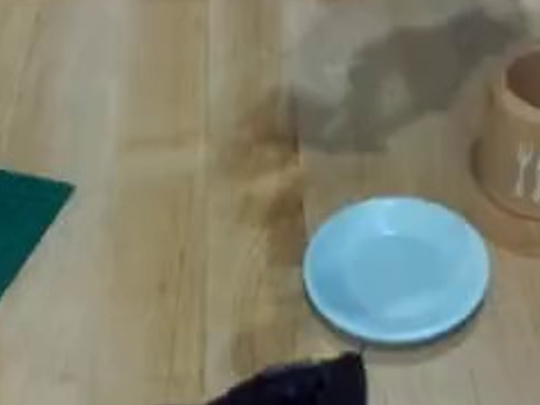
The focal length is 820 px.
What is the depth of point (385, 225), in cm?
37.2
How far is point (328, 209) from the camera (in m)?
0.388
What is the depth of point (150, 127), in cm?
42.5
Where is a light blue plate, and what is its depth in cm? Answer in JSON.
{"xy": [398, 261], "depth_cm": 36.3}
